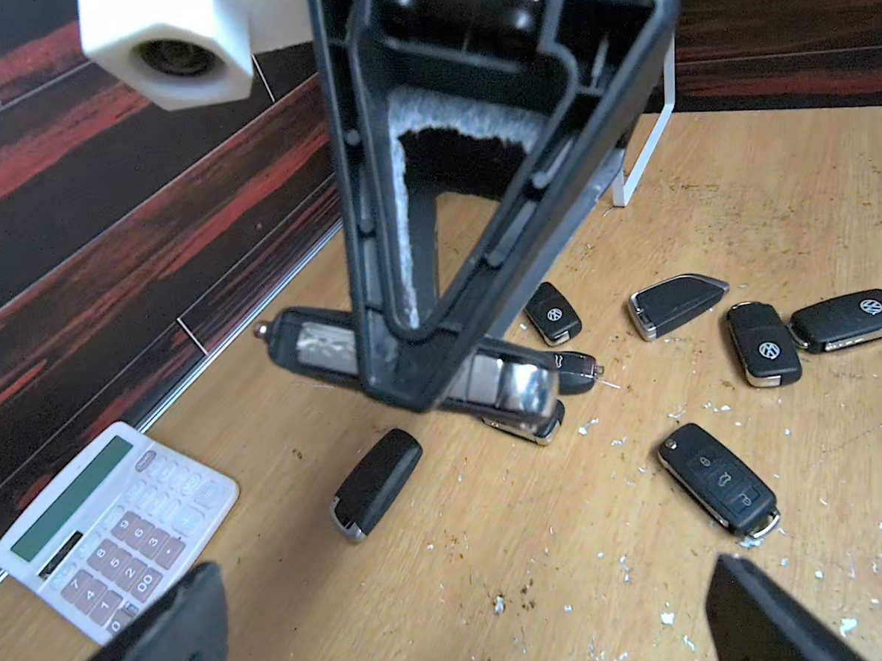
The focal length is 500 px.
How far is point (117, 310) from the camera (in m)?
0.491
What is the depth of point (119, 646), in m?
0.073
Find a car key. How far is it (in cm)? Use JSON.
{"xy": [714, 476], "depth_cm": 28.9}
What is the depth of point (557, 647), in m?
0.268
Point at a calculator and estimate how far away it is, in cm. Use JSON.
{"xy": [124, 519], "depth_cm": 38.3}
